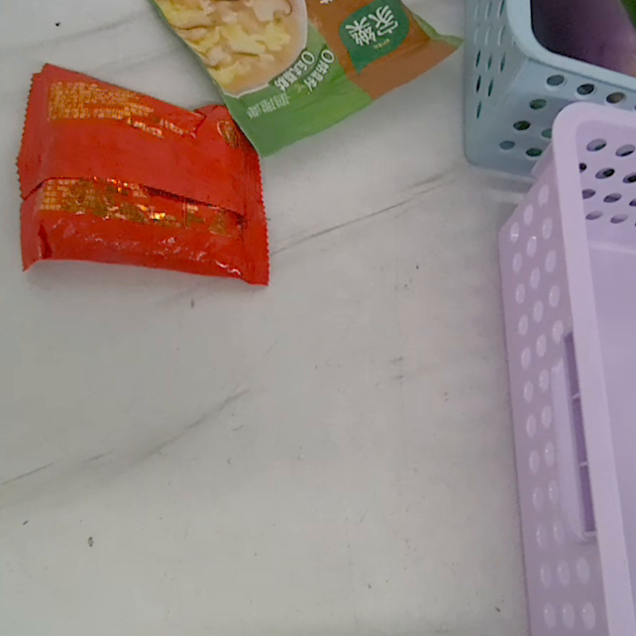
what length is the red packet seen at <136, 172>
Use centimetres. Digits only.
9.8
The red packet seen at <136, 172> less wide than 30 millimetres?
no
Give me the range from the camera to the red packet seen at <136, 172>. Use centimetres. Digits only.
26.6
